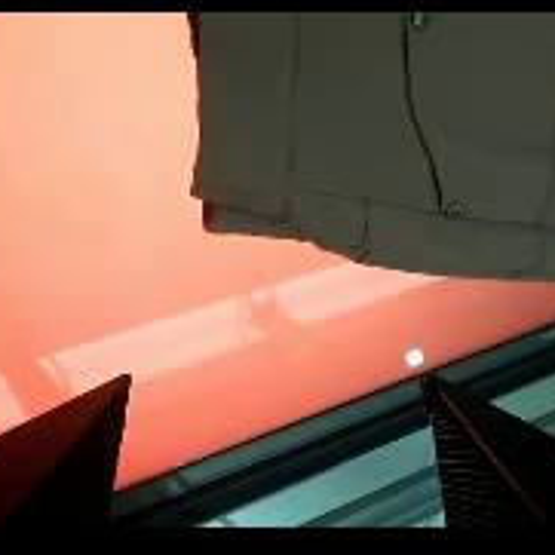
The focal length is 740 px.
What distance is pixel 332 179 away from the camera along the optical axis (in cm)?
32.6

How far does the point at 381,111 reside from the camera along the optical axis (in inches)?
12.82

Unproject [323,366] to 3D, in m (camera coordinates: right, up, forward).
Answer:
(0.023, -0.045, 0.370)

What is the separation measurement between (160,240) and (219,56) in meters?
0.08

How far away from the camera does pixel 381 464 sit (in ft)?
1.31

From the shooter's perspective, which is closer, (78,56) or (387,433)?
(78,56)

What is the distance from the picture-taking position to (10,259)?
298 mm

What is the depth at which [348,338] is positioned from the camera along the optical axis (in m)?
0.37

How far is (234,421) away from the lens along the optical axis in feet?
1.20

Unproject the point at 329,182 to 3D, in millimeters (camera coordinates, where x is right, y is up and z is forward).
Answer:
(23, 42, 326)

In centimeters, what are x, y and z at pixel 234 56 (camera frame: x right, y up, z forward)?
(-1.8, 9.0, 30.2)

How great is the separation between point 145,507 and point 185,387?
0.07 metres

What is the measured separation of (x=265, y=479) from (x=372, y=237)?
140mm

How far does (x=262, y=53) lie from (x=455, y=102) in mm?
93

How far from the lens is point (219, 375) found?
1.146ft

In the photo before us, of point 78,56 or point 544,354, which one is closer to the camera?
point 78,56

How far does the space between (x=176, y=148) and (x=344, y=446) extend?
0.18 m

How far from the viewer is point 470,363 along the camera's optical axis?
399mm

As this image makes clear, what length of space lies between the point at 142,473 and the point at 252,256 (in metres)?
0.12

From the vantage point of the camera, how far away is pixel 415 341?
38.4 cm
